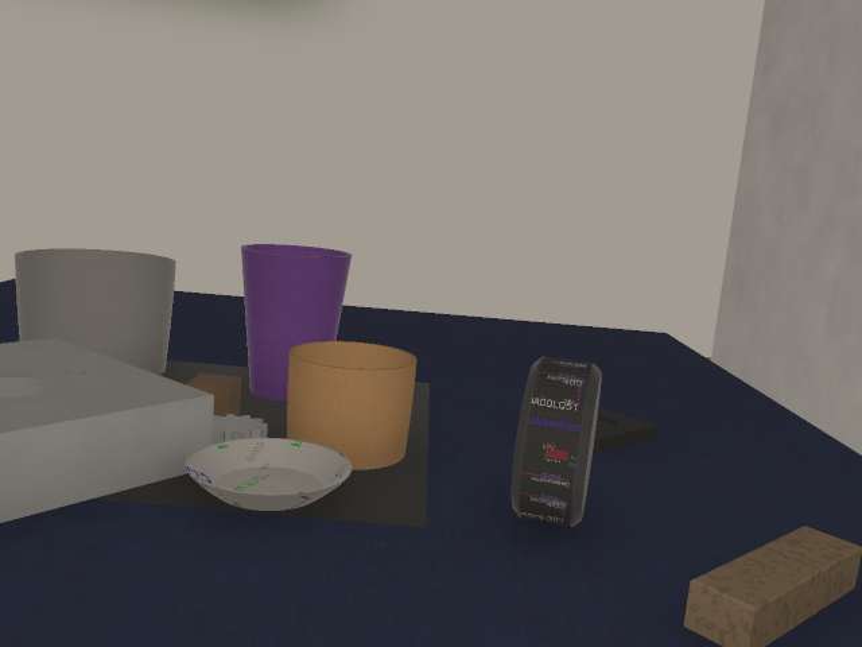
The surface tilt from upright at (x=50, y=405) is 90°.
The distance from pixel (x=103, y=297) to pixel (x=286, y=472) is 228 millimeters.
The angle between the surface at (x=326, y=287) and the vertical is 7°.
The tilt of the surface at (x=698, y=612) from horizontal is 90°.
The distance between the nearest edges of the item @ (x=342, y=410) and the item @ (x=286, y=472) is 4 millimeters.
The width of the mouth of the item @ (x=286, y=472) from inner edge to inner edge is 83 millimeters.
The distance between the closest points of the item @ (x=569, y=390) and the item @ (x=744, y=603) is 71 millimeters.
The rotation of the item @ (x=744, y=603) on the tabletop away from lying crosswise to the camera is 42°.
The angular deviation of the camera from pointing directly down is 80°.
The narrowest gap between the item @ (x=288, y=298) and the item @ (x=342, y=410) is 62 millimeters.
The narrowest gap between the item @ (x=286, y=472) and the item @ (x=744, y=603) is 176 millimeters.
